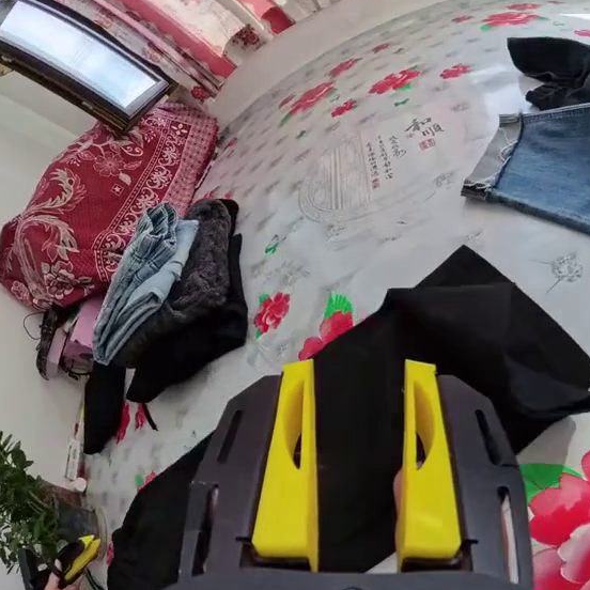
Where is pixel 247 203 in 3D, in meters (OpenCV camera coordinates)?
(-0.161, -0.308, 1.008)

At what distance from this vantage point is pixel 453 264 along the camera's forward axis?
0.401m

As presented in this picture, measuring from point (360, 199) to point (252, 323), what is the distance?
0.348 metres

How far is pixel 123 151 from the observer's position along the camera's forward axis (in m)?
1.391

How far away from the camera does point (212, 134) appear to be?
5.780ft

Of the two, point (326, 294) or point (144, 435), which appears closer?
point (326, 294)

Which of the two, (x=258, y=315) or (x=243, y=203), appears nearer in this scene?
(x=258, y=315)

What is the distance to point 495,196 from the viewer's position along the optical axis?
39.6cm

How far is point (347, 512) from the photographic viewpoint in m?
0.303

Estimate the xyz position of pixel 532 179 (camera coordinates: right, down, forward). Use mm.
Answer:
(358, -211, 375)

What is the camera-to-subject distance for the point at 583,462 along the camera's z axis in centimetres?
17.5

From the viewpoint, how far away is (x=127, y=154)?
1401 millimetres

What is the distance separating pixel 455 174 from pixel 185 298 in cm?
59.1

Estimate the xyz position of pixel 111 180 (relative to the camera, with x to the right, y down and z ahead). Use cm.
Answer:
(-87.3, -58.8, 129.7)

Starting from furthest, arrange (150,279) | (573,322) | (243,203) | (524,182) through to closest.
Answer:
(243,203)
(150,279)
(524,182)
(573,322)

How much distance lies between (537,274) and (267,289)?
20.37 inches

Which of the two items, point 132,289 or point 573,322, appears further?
point 132,289

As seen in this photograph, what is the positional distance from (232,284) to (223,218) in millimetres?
270

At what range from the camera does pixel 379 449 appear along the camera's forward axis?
0.322 metres

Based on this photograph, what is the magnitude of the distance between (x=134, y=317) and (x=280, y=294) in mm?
333

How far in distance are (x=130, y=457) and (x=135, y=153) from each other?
1430mm

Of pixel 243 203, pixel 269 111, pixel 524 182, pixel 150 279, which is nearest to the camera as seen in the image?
pixel 524 182

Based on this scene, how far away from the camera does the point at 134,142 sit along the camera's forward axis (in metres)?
1.446
